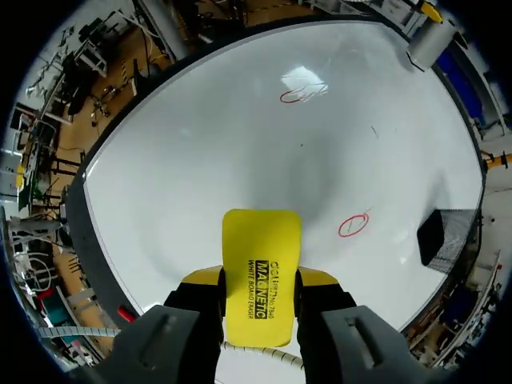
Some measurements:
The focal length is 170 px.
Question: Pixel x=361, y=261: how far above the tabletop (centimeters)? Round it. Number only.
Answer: 0

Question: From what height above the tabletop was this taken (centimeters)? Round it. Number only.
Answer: 17

